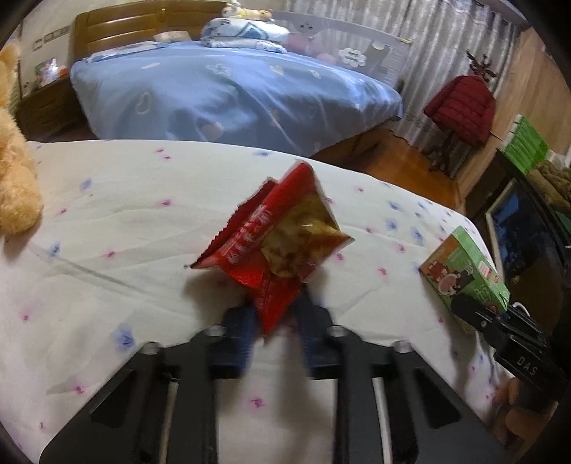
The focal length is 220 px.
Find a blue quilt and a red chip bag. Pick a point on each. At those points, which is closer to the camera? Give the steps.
Blue quilt: at (294, 104), depth ≈ 39.8 cm
Red chip bag: at (278, 236), depth ≈ 8.6 cm
Depths: 8.6 < 39.8
Closer to the camera: red chip bag
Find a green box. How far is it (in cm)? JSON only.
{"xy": [456, 268], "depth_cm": 12.6}
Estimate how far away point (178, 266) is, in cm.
12.3
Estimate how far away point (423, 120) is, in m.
1.691
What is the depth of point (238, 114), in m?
0.310
